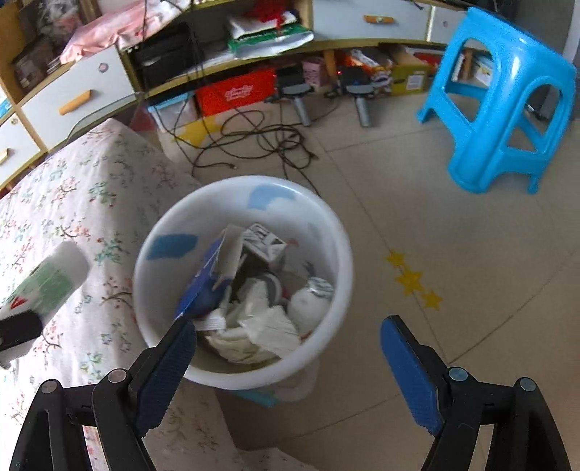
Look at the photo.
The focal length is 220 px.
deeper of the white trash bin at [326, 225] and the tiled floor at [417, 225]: the tiled floor
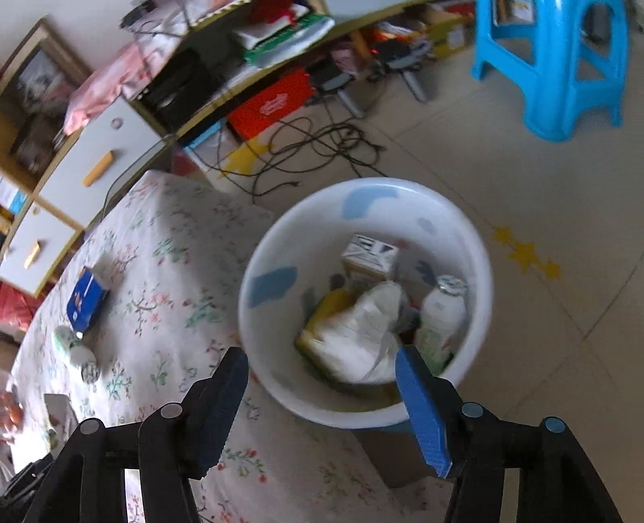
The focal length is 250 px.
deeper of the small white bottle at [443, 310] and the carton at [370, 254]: the carton
